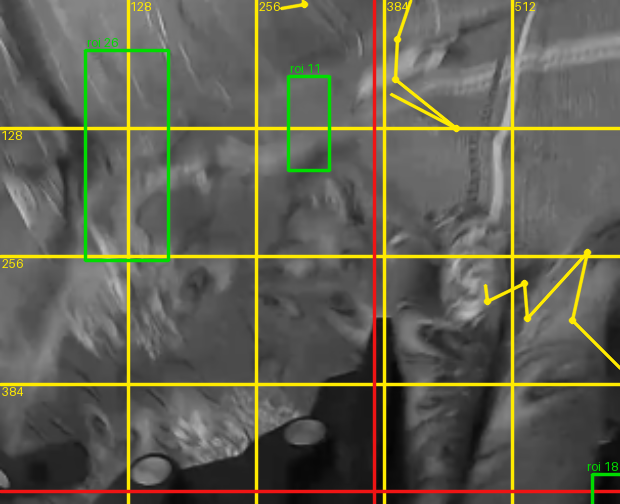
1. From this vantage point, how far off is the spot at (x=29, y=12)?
It's 488 mm away.
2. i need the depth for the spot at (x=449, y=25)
283 mm, roughly.
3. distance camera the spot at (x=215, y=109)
I'd say 431 mm.
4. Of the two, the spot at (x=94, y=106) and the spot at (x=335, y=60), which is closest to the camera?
The spot at (x=335, y=60).
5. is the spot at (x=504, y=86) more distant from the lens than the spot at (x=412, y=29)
no
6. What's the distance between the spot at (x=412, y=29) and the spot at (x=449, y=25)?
About 25 mm, straight-line.
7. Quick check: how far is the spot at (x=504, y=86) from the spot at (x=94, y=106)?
About 459 mm.
